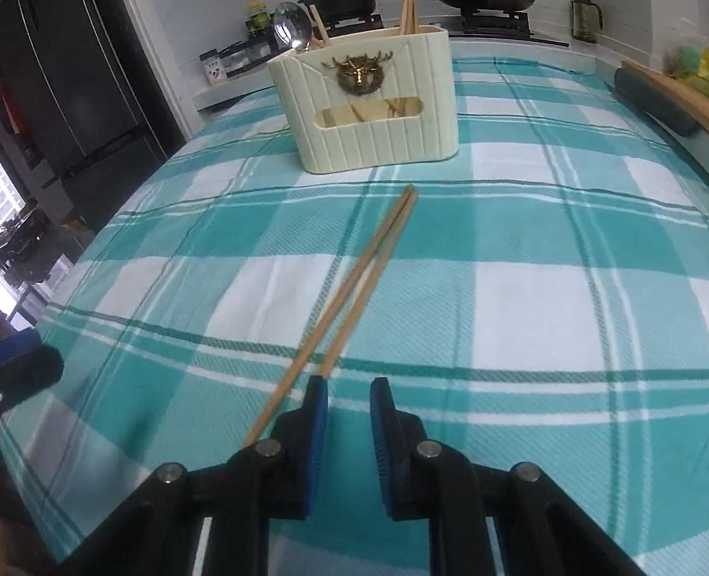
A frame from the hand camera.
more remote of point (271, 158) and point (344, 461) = point (271, 158)
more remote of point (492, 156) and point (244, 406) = point (492, 156)
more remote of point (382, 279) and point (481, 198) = point (481, 198)
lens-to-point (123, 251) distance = 31.6 cm
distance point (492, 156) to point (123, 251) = 41.8 cm
